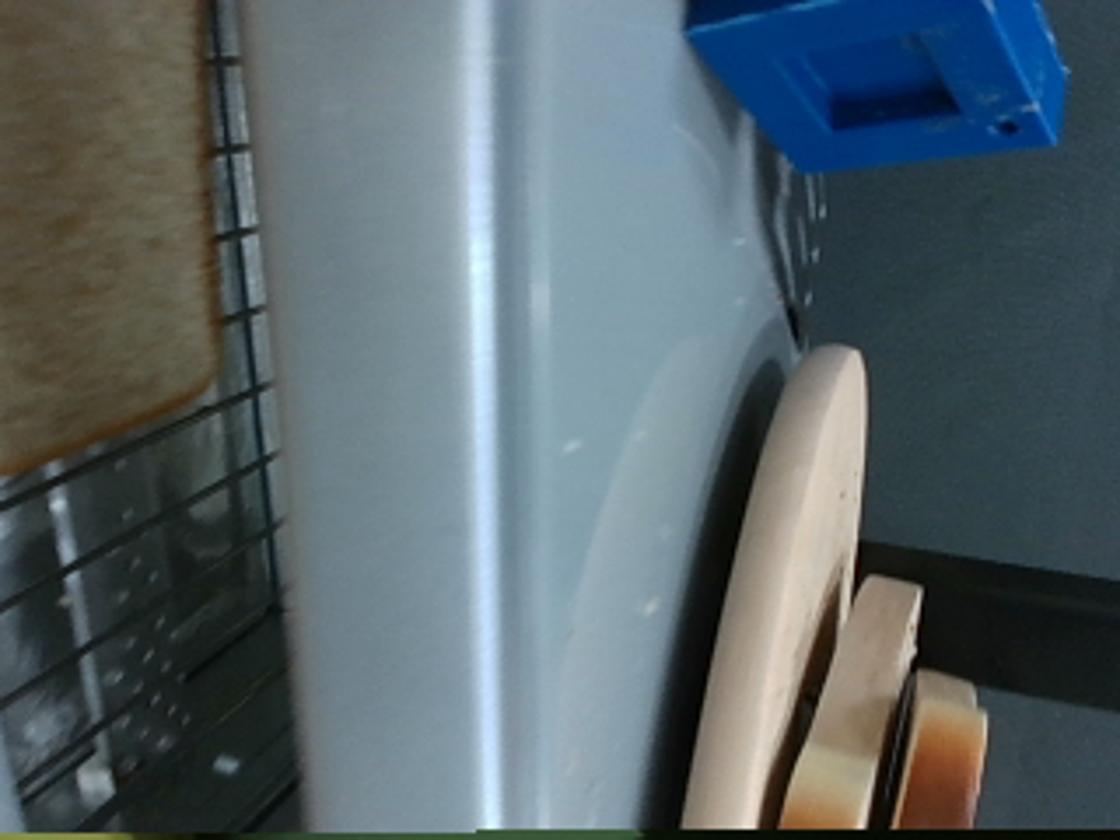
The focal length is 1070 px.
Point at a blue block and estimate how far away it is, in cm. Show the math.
Location: (852, 82)
Opposite edges: (729, 85), (1065, 85)
Apparent size = 1065 − 729 = 336 px
Actual size ≈ 4.6 cm
Distance = focal length × actual size ÷ apparent size = 1070 × 4.6 ÷ 336 = 14.6 cm
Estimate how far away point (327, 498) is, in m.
0.12
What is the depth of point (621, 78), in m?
0.13
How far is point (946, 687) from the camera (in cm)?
21.9
